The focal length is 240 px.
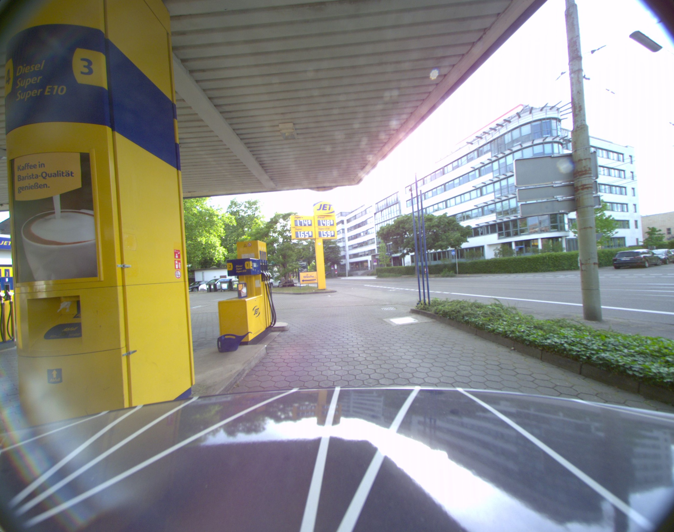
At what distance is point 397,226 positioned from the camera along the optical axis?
3399 cm

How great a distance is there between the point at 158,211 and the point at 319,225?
18.7 m

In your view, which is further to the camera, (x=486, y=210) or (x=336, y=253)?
(x=336, y=253)

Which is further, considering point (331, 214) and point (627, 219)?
point (627, 219)

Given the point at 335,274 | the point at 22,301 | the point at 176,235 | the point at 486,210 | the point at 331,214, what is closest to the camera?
the point at 22,301

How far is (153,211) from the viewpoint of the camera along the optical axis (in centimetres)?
241

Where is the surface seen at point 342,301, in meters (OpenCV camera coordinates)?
(0.22, 1.98, 14.37)

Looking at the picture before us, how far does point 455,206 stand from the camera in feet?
138

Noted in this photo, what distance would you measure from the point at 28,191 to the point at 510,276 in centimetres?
2987

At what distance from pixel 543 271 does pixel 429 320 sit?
82.2 feet

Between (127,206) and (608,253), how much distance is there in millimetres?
37706

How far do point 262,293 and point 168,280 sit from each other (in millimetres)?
3235

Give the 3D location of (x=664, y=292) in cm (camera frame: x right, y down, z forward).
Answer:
(1372, 99, 994)

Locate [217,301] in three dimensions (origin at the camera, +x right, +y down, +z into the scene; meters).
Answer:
(-9.03, 2.46, 17.71)

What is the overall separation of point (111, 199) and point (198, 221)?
128 feet

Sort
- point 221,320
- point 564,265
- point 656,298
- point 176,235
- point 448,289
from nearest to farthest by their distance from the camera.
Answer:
point 176,235 < point 221,320 < point 656,298 < point 448,289 < point 564,265

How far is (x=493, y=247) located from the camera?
3684 cm

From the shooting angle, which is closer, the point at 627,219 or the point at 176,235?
the point at 176,235

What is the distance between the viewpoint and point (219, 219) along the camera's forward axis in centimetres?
3826

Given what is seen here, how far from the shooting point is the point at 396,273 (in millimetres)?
46196

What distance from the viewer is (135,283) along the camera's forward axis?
7.03 ft

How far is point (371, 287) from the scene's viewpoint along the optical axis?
23.8 metres

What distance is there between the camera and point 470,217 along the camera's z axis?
44.6m
